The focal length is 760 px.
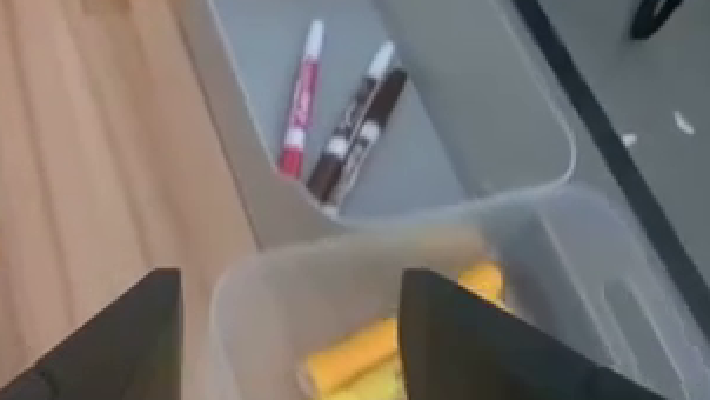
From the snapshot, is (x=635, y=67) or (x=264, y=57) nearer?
(x=264, y=57)

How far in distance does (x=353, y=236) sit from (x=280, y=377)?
8.5 cm

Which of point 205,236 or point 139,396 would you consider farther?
point 205,236

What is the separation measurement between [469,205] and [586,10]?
171.7 cm

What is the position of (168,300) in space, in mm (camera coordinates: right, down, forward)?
(-23, 12, 90)

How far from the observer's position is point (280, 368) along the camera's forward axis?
13.76 inches

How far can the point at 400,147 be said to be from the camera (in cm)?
43.2

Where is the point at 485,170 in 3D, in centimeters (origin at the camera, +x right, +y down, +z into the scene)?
(6.7, -1.6, 42.1)

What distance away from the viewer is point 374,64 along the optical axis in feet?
1.452

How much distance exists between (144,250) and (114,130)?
6.7cm

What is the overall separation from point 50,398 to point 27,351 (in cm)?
27.5

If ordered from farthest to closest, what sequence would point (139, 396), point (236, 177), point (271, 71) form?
1. point (271, 71)
2. point (236, 177)
3. point (139, 396)

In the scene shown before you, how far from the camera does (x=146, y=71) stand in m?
0.394

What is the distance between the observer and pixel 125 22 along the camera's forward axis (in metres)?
0.403

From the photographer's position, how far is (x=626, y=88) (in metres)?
1.833

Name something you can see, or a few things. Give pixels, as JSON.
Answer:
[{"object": "clear end bin", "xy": [586, 330]}]

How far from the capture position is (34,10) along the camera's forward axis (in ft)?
1.260

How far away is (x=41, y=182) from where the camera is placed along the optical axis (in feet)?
1.130
